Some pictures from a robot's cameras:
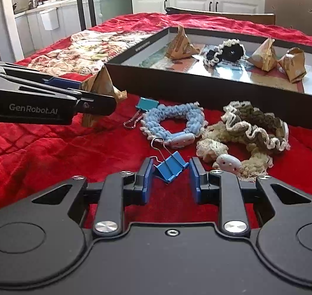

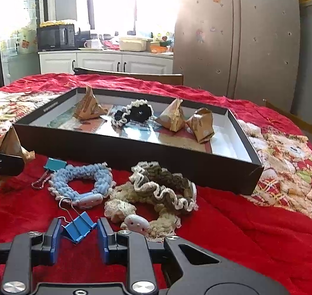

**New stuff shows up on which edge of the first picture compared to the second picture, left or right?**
left

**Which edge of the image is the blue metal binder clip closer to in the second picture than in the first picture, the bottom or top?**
bottom

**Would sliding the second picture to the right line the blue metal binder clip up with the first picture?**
yes

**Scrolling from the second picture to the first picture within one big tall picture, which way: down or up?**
down

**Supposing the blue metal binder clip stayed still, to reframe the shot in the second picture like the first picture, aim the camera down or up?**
down

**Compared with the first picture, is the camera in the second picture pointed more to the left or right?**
right

